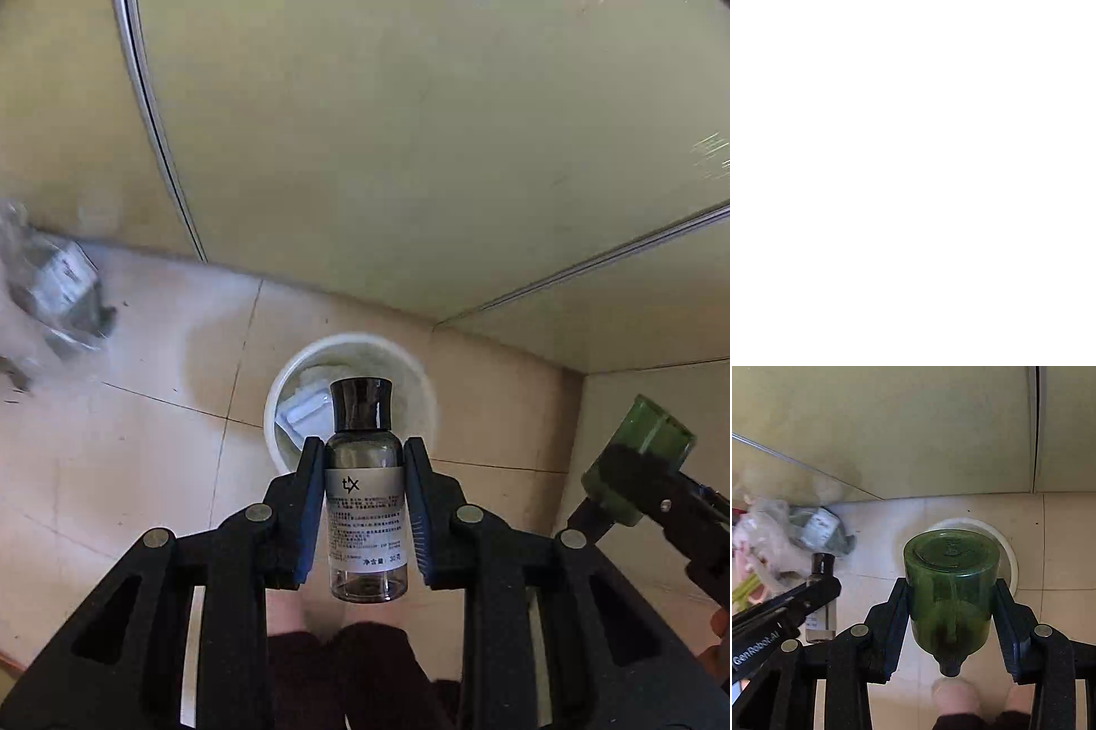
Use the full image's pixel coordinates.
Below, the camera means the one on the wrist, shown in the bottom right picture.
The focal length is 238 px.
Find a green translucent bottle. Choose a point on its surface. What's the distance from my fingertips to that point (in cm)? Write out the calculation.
Where the fingertips would meet: pixel (950, 593), depth ≈ 12.9 cm
Green translucent bottle: pixel (951, 581), depth ≈ 9.5 cm
Ahead = object depth - fingertip depth = 9.5 - 12.9 = -3.4 cm
Right of the fingertips ≈ 0.0 cm
Down from the fingertips ≈ -1.5 cm
Distance = √(ahead² + right² + down²) = √((-3.4)² + 0.0² + (-1.5)²) = 3.7 cm
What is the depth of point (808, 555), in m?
0.516
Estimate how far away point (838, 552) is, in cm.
59.7
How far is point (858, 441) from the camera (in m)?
0.296
